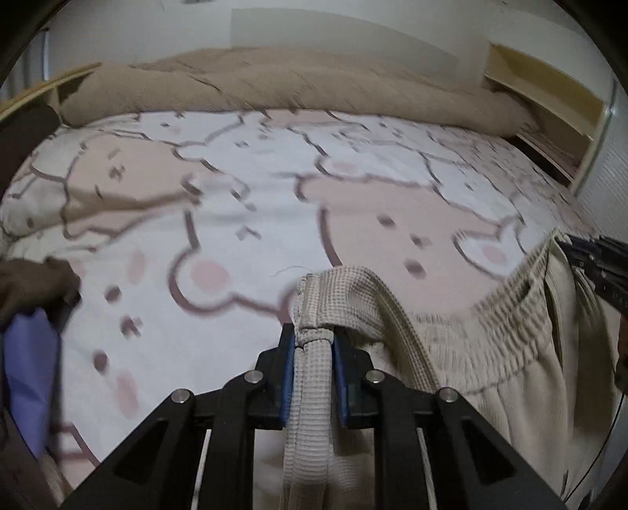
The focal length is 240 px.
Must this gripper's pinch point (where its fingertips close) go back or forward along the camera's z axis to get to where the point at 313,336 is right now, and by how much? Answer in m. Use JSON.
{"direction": "back", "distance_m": 0.023}

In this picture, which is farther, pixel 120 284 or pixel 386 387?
pixel 120 284

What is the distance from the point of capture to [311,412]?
82mm

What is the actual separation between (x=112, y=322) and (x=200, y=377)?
127 millimetres

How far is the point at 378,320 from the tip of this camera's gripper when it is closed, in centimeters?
3.9

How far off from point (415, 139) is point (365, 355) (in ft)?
2.286

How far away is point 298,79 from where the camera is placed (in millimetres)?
555

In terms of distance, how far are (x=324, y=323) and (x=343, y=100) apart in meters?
0.757

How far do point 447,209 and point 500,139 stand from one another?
1.021 meters

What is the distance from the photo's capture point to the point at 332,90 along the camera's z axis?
59.4cm

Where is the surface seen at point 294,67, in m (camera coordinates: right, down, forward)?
(-0.052, -0.625, 0.555)

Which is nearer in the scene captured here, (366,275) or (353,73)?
(366,275)

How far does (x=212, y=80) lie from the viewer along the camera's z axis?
48.8 cm

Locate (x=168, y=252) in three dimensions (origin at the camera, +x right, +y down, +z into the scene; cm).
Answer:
(-17.5, -2.0, 25.8)

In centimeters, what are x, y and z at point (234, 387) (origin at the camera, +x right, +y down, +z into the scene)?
(-2.6, 4.0, 7.1)

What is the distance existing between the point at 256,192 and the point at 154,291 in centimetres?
20.0

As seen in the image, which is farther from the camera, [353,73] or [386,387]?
[353,73]

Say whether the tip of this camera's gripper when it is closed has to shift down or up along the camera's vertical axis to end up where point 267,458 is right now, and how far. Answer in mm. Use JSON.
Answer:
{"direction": "down", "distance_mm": 110}

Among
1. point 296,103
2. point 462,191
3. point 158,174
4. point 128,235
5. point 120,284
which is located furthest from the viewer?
point 296,103

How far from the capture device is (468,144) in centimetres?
66.9

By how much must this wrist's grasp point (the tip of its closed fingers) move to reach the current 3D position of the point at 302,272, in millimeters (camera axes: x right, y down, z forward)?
(-10, -30, 127)

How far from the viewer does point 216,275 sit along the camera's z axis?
0.809 ft

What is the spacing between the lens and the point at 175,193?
30.8 cm

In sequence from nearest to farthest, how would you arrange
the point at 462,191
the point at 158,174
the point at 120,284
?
the point at 120,284 → the point at 158,174 → the point at 462,191

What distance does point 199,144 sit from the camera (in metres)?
0.429

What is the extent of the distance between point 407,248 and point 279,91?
592 millimetres

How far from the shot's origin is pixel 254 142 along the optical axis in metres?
0.455
